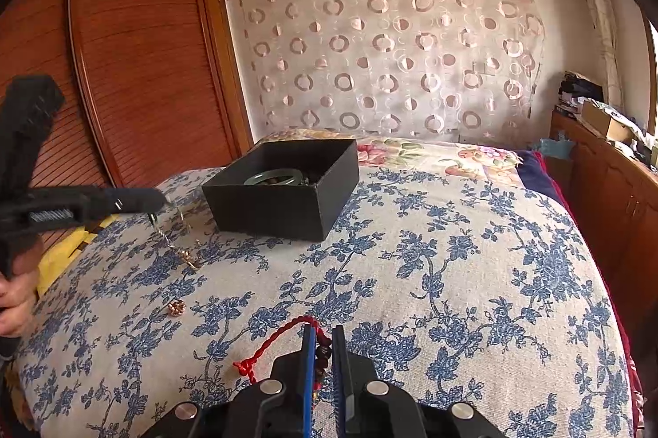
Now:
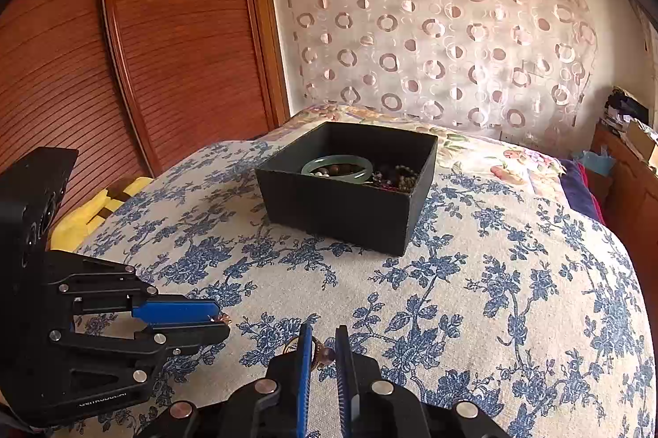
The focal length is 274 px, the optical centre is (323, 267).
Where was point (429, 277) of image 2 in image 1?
[347, 253]
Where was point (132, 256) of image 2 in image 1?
[110, 271]
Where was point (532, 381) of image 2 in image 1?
[451, 327]
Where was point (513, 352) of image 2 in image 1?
[428, 304]
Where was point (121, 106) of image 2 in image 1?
[93, 146]
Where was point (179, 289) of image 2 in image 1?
[147, 289]
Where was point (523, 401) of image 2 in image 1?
[443, 345]
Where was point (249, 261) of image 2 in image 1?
[202, 261]
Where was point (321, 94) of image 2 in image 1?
[281, 121]
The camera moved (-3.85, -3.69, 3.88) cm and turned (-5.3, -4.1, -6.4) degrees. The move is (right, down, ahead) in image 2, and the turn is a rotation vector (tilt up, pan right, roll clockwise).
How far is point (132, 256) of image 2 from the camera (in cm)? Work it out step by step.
Match in image 1: (110, 271)
Lens distortion: too large to triangulate
Estimated depth ≈ 24.6 cm
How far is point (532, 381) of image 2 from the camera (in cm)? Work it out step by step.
Match in image 1: (451, 327)
Lens distortion: too large to triangulate
Estimated depth ≈ 12.3 cm
